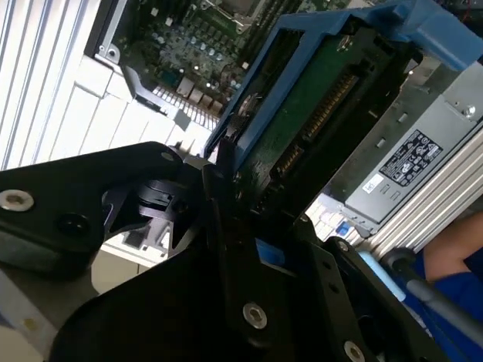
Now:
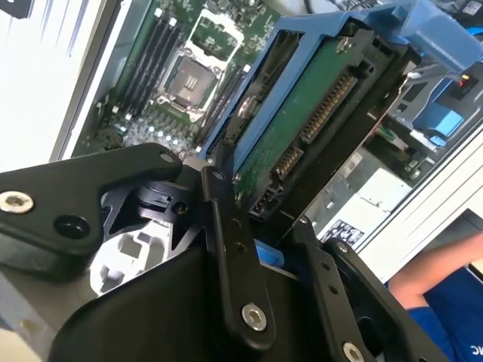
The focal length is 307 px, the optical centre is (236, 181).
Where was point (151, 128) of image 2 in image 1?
[193, 40]
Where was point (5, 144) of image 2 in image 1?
[25, 62]
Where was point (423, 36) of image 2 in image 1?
moved
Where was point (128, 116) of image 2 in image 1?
[169, 22]
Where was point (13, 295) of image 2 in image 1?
on the gripper
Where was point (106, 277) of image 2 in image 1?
hidden
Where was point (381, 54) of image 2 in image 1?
moved
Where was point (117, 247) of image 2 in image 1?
hidden
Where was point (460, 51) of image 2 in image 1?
moved
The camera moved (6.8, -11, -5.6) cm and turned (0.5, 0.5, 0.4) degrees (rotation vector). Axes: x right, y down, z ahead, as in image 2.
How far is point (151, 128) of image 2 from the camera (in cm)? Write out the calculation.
In image 1: (193, 40)
Lens distortion: small
With the camera's turn undone = (193, 40) rotated by (-0.5, -0.5, -0.4) degrees = (189, 43)
Shift in y = 43 - 128 = -85 px
Pixels from centre = 43 - 181 = -138 px
Depth = (focal length * move down - pixels from centre * move ahead) / shift = (307 * (-11) - (-138) * (-5.6)) / (-85) = (-3377 - 772.8) / (-85) = -4149.8 / (-85) = 48.8 cm
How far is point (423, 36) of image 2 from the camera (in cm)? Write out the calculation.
In image 1: it moved, so can't triangulate
Depth by eye: about 8.1 cm
